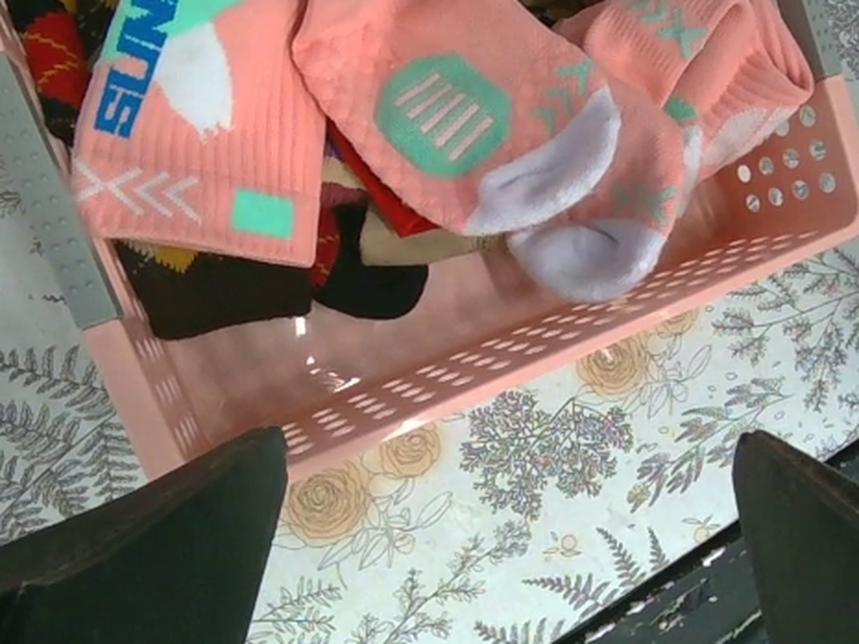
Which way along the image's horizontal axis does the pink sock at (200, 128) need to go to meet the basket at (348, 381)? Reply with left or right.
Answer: right
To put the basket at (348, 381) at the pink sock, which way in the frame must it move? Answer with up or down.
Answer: up
